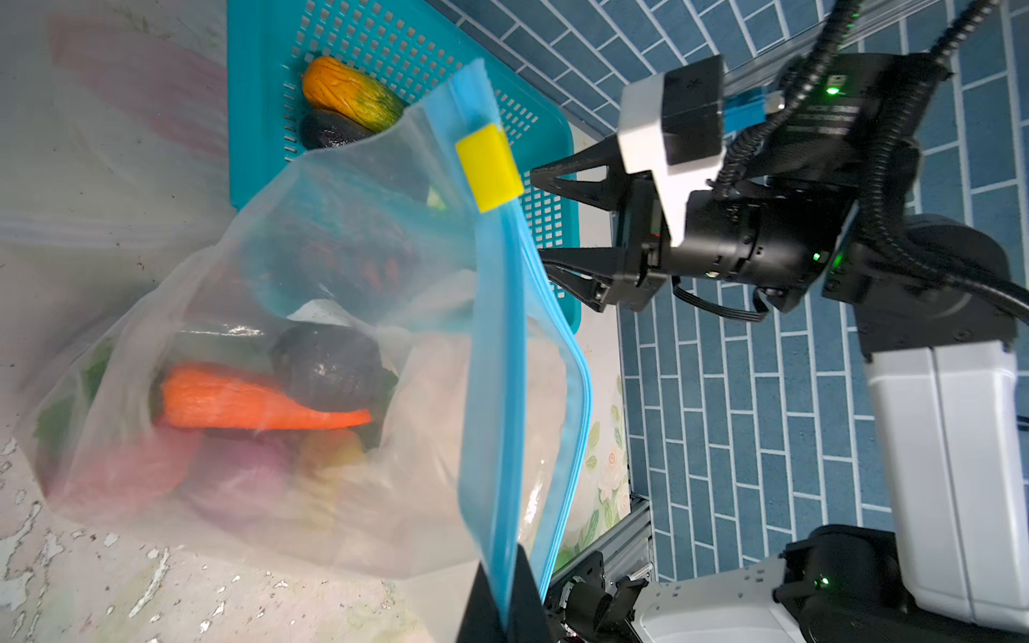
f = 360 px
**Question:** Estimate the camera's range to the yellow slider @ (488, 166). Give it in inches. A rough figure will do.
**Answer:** The yellow slider @ (488, 166) sits about 3 in away.

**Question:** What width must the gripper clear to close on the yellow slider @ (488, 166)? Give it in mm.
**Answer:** I'd put it at 11 mm.

